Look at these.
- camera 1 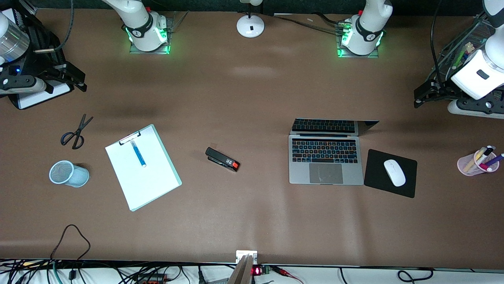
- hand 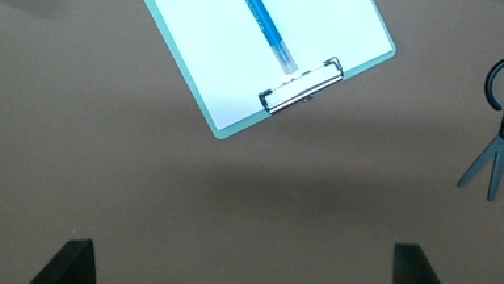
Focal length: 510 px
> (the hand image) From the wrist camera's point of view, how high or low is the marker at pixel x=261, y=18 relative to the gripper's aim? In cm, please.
7.1 centimetres up
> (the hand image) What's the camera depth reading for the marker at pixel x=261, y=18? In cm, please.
roughly 54.0 centimetres
